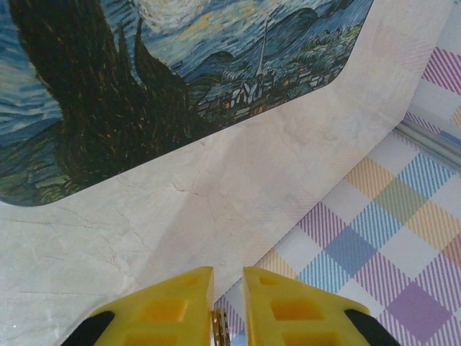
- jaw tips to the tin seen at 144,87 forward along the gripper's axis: 0.9 inches
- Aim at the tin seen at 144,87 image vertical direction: Up
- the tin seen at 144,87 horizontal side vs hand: Left
